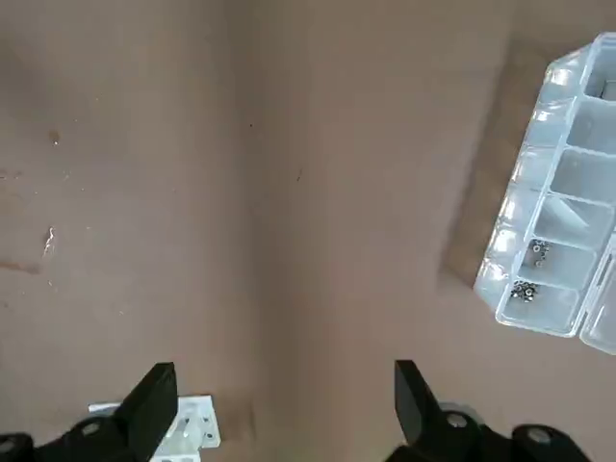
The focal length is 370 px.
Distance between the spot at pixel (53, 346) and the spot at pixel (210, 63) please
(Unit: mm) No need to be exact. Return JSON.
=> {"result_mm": 539}
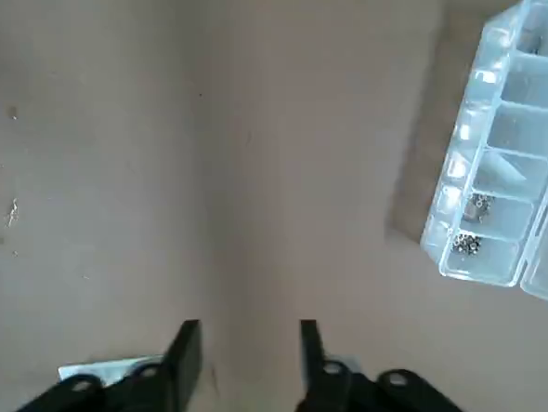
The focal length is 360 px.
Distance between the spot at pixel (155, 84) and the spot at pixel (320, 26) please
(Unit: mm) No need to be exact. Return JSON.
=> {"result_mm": 257}
